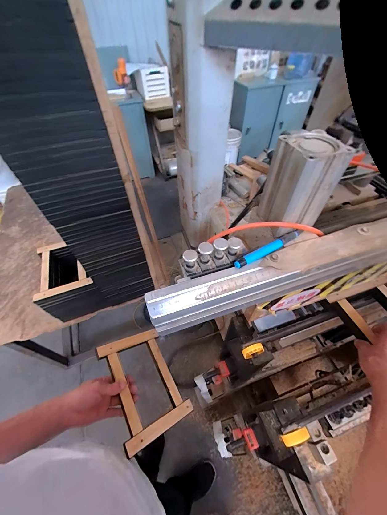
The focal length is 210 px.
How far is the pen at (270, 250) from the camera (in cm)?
30.2
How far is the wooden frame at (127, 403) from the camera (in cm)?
54.6
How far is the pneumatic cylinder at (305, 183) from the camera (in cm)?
29.5
